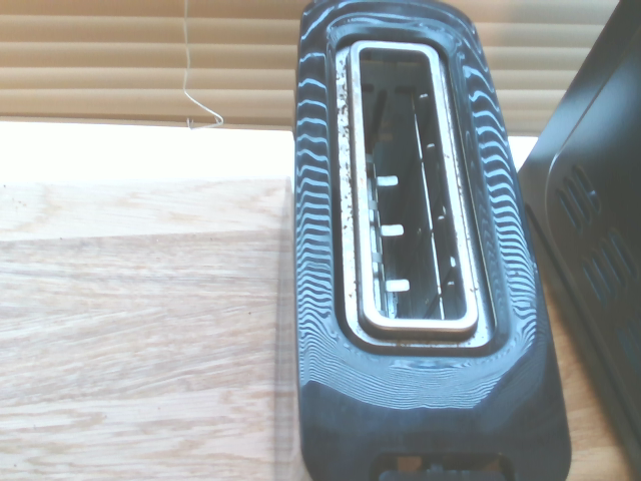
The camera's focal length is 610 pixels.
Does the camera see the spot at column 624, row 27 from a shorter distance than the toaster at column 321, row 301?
No.

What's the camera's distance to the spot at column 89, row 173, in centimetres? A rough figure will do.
38 cm.

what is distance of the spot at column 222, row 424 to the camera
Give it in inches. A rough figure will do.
12 in.

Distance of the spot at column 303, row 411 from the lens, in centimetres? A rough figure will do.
17 cm.

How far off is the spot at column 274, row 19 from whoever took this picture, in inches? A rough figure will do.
16 in.

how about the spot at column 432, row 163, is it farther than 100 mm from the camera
Yes.

